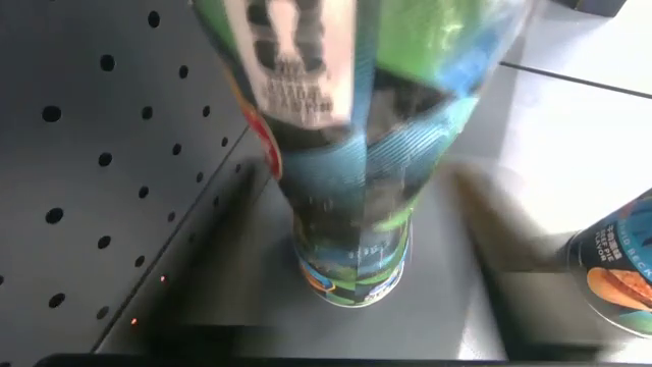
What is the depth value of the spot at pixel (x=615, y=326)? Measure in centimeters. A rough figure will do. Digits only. 18
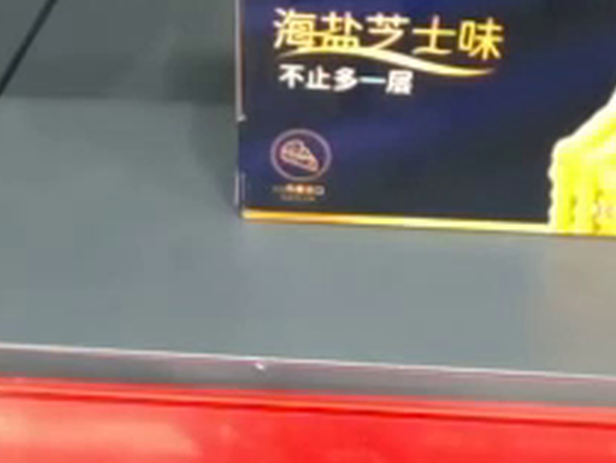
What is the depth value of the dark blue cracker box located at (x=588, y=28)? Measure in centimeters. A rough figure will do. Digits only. 25
